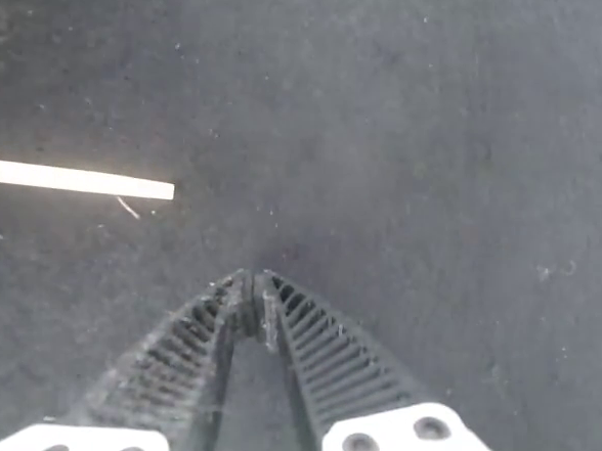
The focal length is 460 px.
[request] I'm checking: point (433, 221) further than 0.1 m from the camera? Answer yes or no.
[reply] yes
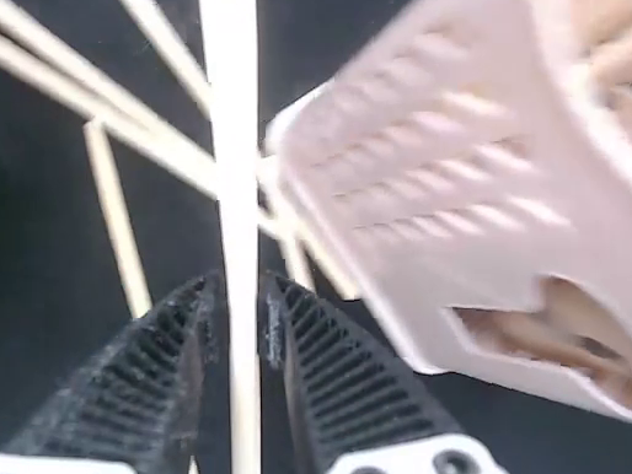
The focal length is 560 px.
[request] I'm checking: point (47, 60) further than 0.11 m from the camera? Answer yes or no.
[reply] yes
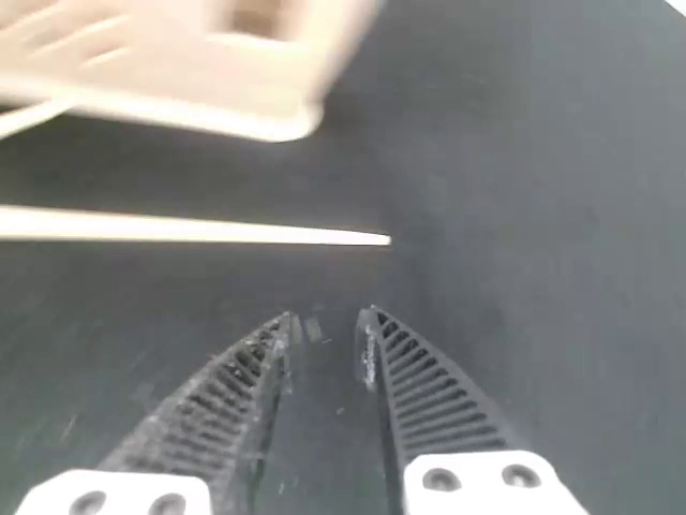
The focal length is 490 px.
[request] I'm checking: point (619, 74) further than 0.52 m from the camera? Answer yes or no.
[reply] no
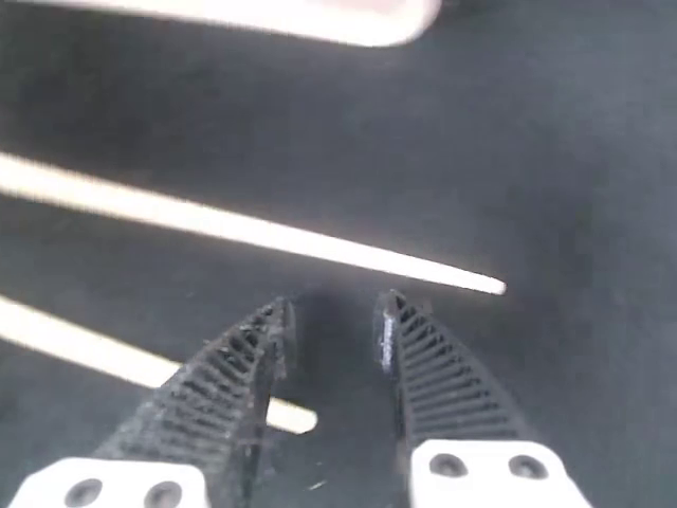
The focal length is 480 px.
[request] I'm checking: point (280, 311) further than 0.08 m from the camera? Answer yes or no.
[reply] yes
